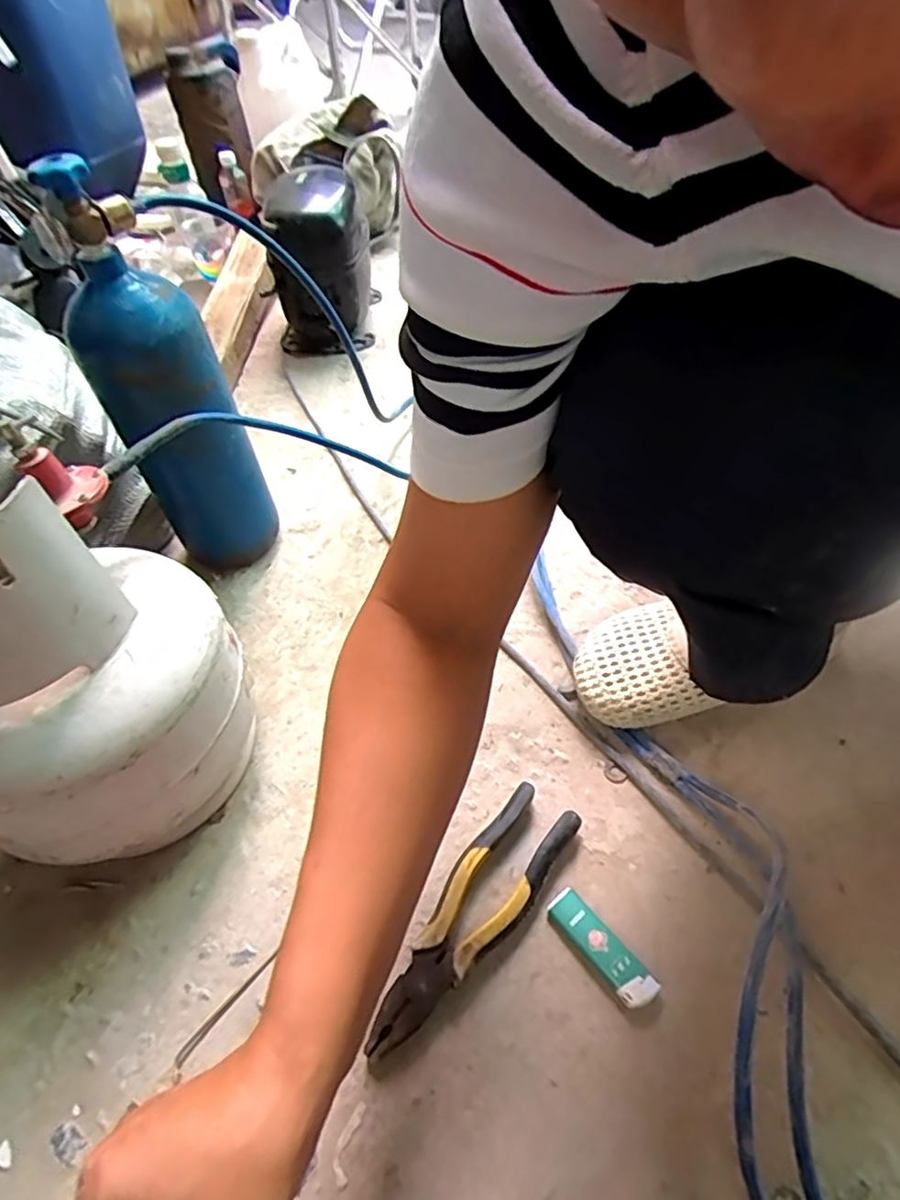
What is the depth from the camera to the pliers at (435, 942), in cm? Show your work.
Edge pixels: (533, 797), (364, 1056)
Actual size across the view ≈ 21.3 cm
Size in the image = √((533 − 364)² + (1056 − 797)²) = 309 px
Focal length ≈ 630 px
Depth = focal length × actual size ÷ size in the image = 630 × 21.3 ÷ 309 = 43.4 cm
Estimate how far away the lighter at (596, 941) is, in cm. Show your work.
Edge pixels: (556, 896), (649, 1004)
Actual size across the view ≈ 9.5 cm
Size in the image = √((649 − 556)² + (1004 − 896)²) = 143 px
Depth = focal length × actual size ÷ size in the image = 630 × 9.5 ÷ 143 = 41.9 cm
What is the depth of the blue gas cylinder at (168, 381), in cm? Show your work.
Edge pixels: (92, 257), (263, 555)
Actual size across the view ≈ 32.8 cm
Size in the image = √((263 − 92)² + (555 − 257)²) = 344 px
Depth = focal length × actual size ÷ size in the image = 630 × 32.8 ÷ 344 = 60.1 cm
